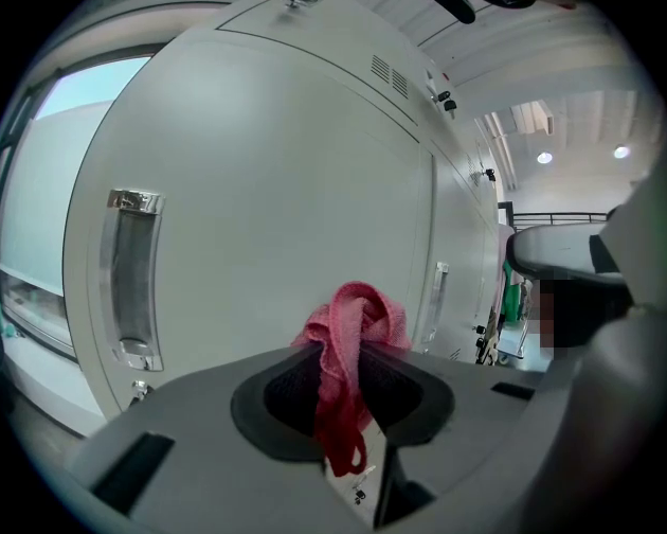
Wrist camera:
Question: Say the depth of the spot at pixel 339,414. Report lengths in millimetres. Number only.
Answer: 78

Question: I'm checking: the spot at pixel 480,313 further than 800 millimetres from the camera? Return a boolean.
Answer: false

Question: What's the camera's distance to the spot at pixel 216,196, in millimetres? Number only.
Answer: 74

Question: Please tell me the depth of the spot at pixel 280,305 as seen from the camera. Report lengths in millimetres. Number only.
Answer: 98

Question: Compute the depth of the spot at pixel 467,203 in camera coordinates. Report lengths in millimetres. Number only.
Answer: 241

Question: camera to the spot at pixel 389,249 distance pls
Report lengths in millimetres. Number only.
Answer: 139

